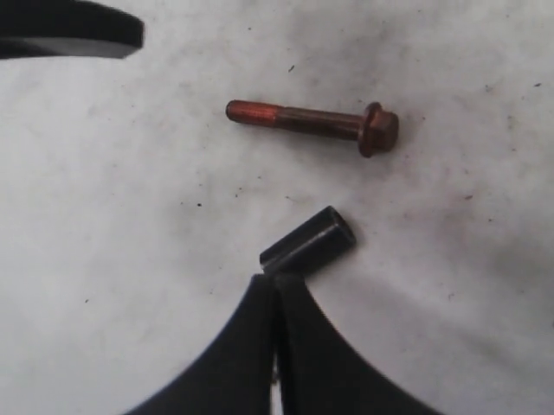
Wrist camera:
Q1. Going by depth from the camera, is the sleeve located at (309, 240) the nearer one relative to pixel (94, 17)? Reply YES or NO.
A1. NO

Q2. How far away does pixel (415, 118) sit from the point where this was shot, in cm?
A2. 16.1 cm

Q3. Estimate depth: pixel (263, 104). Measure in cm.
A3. 18.1 cm

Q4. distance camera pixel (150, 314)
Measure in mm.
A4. 192 mm

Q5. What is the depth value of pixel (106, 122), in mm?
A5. 222 mm

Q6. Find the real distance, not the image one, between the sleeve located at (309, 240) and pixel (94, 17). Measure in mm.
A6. 97 mm

